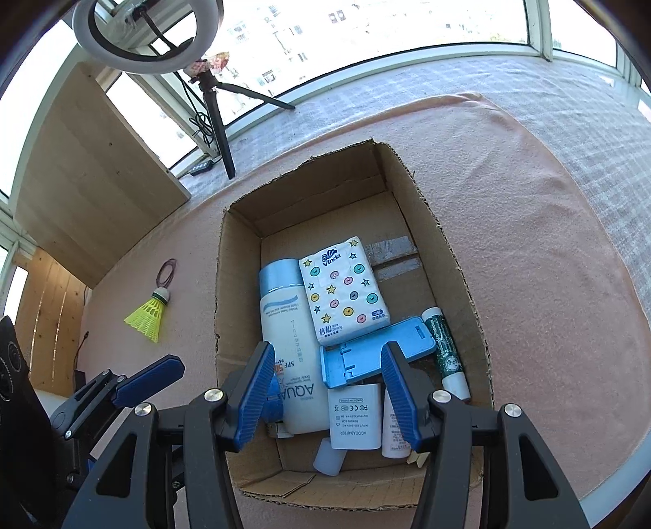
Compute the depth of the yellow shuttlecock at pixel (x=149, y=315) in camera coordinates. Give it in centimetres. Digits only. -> 27.2
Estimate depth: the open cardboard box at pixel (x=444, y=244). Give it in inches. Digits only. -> 5.3
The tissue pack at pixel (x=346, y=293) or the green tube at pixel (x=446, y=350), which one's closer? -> green tube
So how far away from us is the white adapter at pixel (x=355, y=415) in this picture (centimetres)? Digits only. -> 14.4
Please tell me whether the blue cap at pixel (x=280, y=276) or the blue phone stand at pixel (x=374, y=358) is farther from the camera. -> blue cap
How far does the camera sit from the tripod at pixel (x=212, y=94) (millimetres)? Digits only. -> 273
